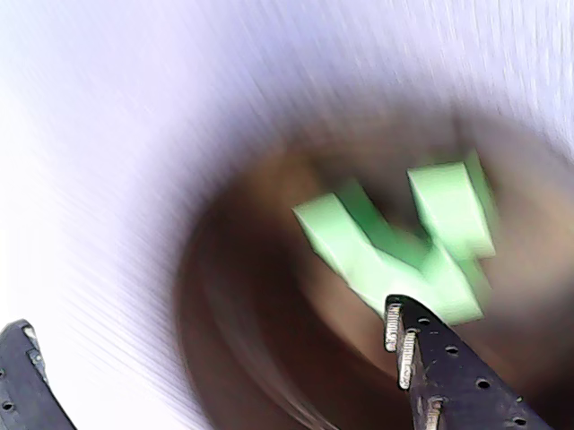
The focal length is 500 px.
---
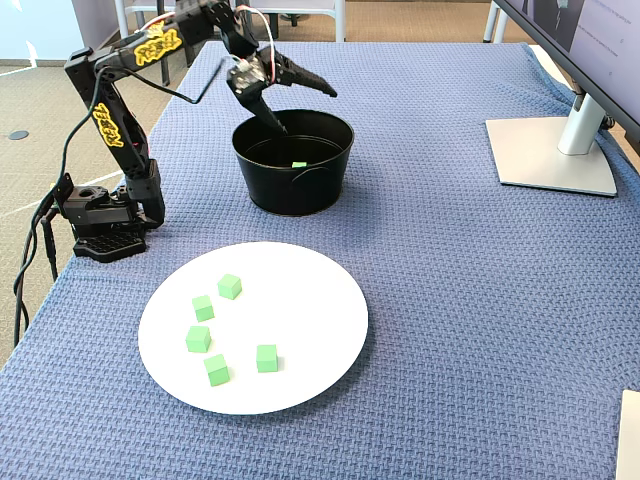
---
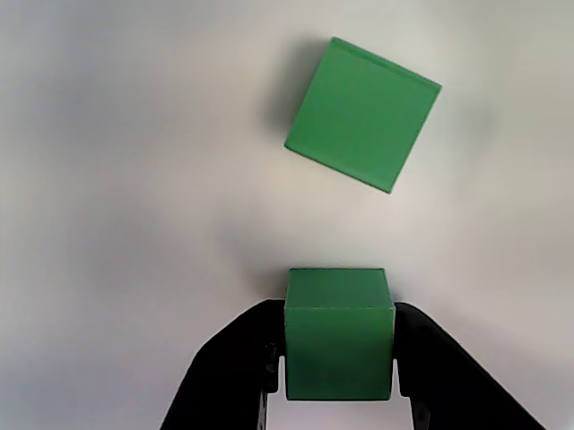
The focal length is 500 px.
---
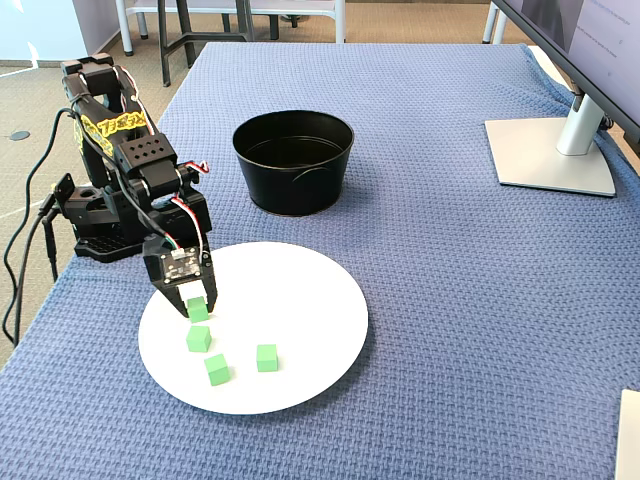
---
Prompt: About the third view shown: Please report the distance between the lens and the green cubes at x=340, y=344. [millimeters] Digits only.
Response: 98

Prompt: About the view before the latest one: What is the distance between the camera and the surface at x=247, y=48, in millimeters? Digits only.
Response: 102

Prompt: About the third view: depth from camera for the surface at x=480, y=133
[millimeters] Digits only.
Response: 106

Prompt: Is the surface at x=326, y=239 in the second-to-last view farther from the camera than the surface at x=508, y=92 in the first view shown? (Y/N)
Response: N

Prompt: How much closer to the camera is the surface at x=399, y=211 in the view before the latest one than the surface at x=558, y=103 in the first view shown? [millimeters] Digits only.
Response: 84

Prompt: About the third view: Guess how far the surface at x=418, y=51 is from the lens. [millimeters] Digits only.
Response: 102

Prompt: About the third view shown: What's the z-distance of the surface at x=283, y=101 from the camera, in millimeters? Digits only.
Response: 104

